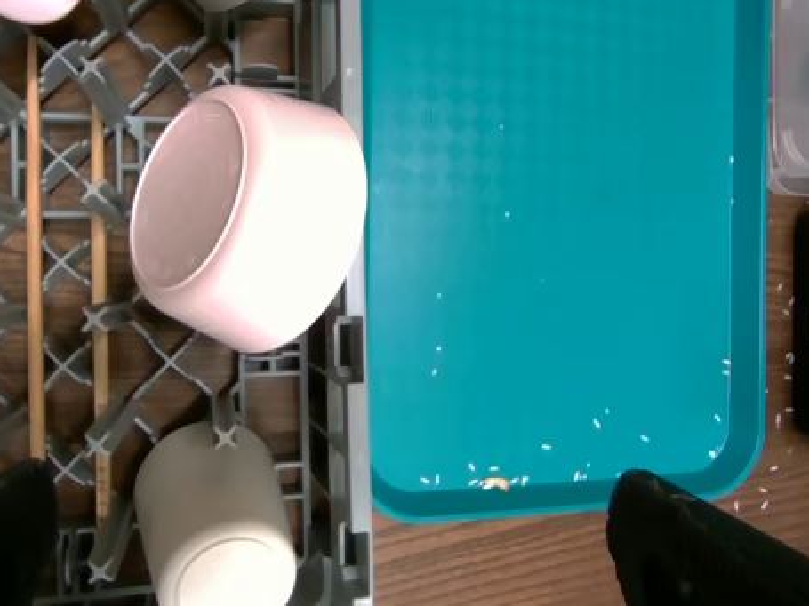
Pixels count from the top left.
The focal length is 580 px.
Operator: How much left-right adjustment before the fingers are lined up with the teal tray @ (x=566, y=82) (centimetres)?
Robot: Right by 15.4 cm
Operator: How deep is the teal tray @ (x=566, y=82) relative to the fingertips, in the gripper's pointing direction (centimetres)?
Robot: 33.5 cm
